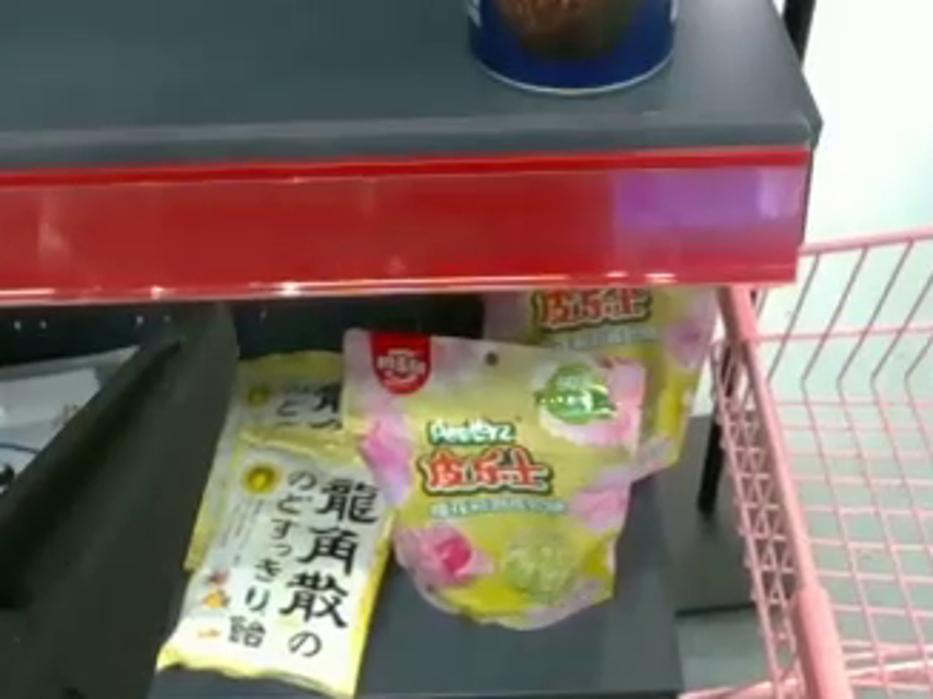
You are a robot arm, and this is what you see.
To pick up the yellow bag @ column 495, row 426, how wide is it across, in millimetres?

155

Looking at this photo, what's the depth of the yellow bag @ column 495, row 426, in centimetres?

53.5

